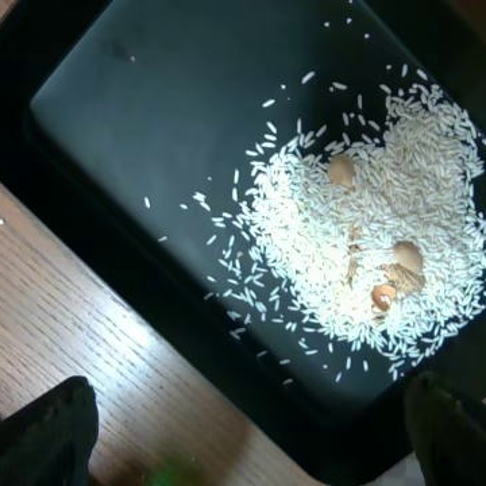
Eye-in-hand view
Is the black tray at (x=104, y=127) higher or lower than the gripper's aim point in the wrist camera, and by what distance? -> Up by 26 millimeters.
The black tray sideways from the fingers: how far? -> Left by 74 millimeters.
How far must the jaws travel forward to reach the level of the black tray? -> 161 millimeters.
